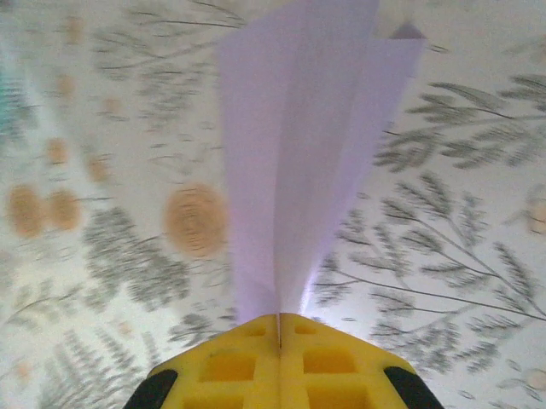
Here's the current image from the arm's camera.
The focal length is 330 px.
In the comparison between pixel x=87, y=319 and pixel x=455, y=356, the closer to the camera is pixel x=455, y=356.
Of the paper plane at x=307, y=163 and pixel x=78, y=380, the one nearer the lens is the paper plane at x=307, y=163.
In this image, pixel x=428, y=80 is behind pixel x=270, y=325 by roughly 5.5 centimeters.
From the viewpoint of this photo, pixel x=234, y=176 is 17.7 centimeters away.
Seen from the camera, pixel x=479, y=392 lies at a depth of 14.4 centimeters.
